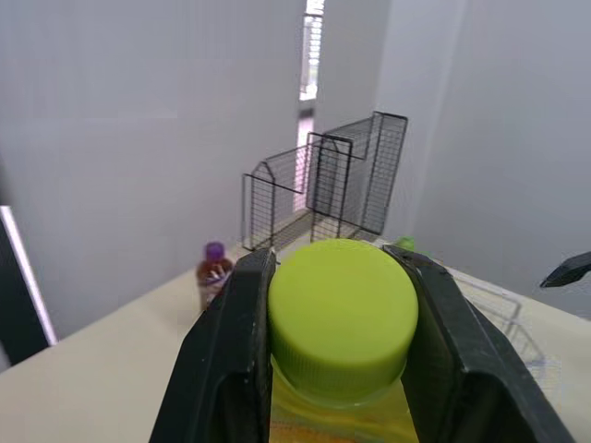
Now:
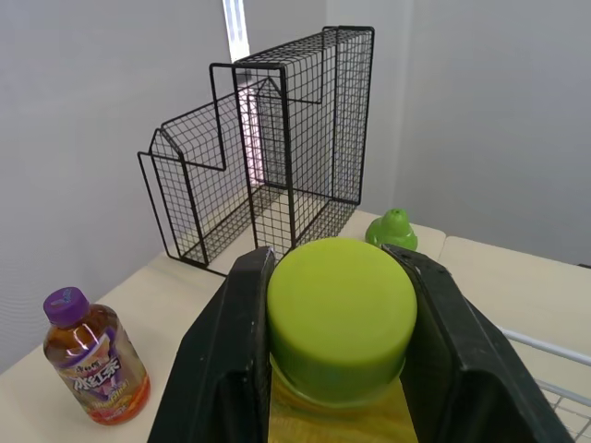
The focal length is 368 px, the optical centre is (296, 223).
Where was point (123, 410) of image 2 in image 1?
hidden
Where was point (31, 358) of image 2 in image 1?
[159, 290]
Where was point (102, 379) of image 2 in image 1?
hidden
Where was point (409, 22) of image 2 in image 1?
[440, 104]
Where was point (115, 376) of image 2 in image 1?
hidden
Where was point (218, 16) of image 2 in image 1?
[299, 84]
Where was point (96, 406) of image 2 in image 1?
hidden
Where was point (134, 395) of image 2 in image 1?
hidden
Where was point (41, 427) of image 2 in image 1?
[171, 326]
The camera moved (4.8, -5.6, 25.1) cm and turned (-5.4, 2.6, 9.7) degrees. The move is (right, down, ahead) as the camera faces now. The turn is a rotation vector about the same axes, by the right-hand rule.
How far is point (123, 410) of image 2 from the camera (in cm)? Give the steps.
Same point in image 1: hidden, so can't triangulate
Depth: about 35.6 cm
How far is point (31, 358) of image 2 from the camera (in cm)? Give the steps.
Same point in image 1: (159, 290)
Lens distortion: small
Corrected for the turn = (159, 290) rotated by (5.4, -2.6, -9.7) degrees = (152, 279)
Parallax in x = 152 - 31 = 121 px
Pixels from centre = 152 - 296 = -144 px
Depth = (focal length * move right - pixels from centre * move ahead) / parallax = (368 * 4.8 - (-144) * 25.1) / 121 = (1766.4 - (-3614.4)) / 121 = 5380.8 / 121 = 44.5 cm
